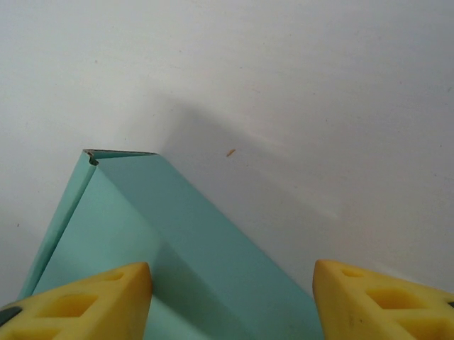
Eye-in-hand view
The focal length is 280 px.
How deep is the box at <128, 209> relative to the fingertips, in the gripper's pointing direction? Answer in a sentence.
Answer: For the fingertips to be even with the box at <128, 209>, the arm must advance 0.012 m.
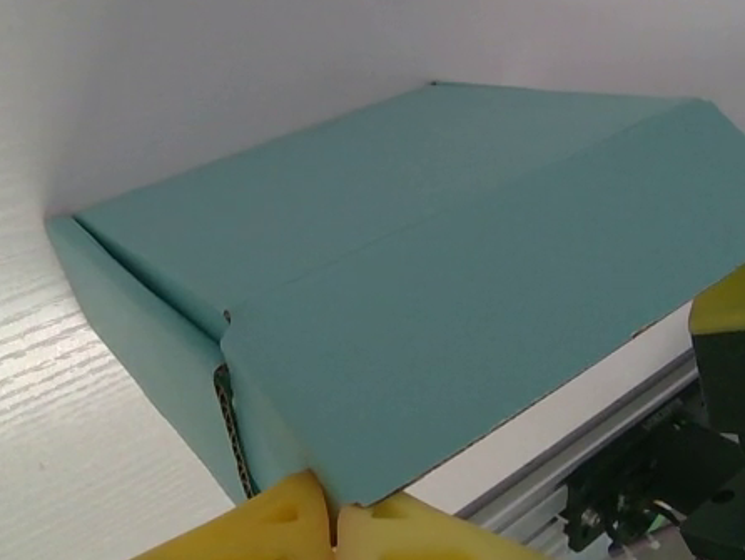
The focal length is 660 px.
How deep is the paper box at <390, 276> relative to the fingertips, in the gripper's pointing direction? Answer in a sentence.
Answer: For the fingertips to be even with the paper box at <390, 276>, the arm must advance 0.029 m.
